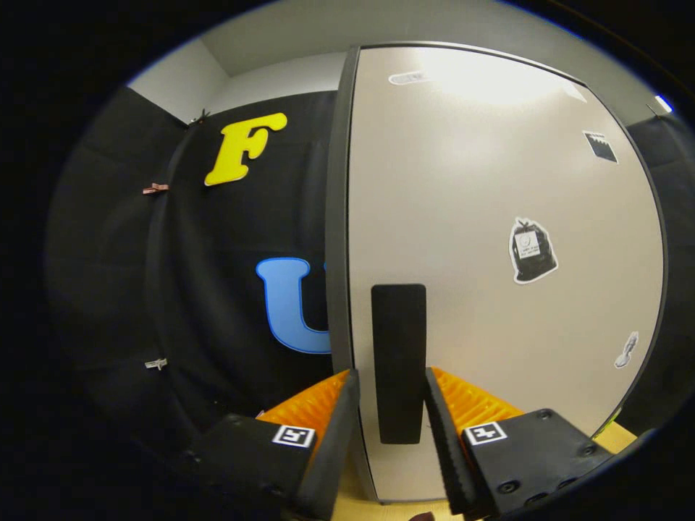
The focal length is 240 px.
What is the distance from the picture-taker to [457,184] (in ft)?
0.49

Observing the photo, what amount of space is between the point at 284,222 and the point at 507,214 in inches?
22.98

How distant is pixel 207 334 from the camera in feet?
2.05

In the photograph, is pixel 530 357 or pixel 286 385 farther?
pixel 286 385

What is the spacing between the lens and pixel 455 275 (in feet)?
0.48

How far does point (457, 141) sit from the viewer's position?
15.0 cm

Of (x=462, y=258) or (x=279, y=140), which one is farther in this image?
(x=279, y=140)

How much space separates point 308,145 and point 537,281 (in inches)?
28.28

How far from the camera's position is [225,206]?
25.99 inches

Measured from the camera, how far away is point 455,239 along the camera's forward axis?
14.7 centimetres

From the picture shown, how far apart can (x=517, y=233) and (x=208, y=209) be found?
0.80 metres

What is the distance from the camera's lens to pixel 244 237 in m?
0.65

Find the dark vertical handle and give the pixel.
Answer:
(397,347)

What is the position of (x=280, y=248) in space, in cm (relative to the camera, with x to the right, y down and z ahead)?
(-18.6, -3.8, 63.7)

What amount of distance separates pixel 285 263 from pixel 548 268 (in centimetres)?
58.3

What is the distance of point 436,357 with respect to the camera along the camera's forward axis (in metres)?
0.14

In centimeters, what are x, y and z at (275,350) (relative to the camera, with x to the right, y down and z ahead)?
(-21.8, 29.0, 61.9)
